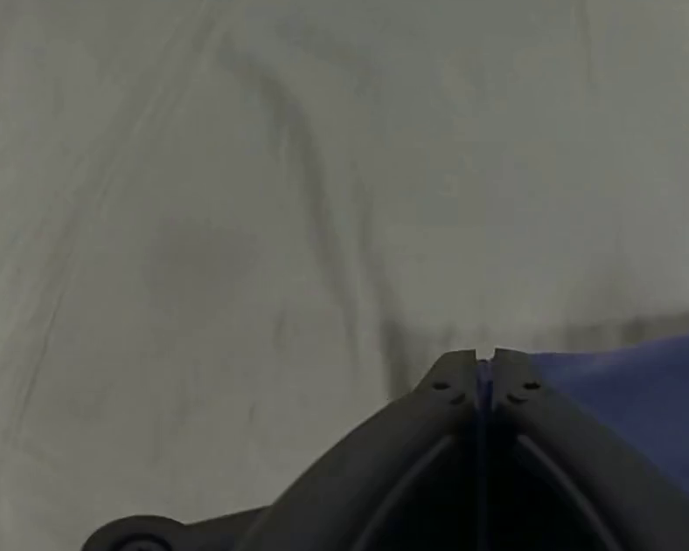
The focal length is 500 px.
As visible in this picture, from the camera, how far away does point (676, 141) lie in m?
0.23

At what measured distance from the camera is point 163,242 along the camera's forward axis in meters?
0.25

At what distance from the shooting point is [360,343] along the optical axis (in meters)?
0.21

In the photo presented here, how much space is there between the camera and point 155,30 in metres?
0.35

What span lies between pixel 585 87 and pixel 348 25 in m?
0.17

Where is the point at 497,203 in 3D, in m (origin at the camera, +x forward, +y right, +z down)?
(0.233, 0.074, -0.035)

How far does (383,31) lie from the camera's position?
0.31 metres

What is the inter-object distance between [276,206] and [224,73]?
0.12 m

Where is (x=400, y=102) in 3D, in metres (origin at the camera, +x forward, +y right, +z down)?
(0.275, 0.031, -0.100)

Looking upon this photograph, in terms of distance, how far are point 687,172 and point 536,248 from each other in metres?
0.11

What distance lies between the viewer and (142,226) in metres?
0.26

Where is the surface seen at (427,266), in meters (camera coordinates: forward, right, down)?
(0.223, 0.037, -0.004)

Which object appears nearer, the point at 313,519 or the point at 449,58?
the point at 313,519

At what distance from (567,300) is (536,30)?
20.9 cm

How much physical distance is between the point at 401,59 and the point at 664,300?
214 mm

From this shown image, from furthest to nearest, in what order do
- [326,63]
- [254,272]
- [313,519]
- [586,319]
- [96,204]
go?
[326,63] > [96,204] > [254,272] > [586,319] > [313,519]

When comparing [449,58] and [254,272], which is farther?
[449,58]

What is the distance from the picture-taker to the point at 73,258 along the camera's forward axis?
0.822 ft

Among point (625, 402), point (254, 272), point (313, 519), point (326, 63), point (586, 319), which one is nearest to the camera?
point (313, 519)

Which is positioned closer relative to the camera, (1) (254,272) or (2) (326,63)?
(1) (254,272)

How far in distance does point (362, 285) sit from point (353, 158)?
2.94 inches

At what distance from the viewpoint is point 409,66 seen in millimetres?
290

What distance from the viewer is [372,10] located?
0.33 m
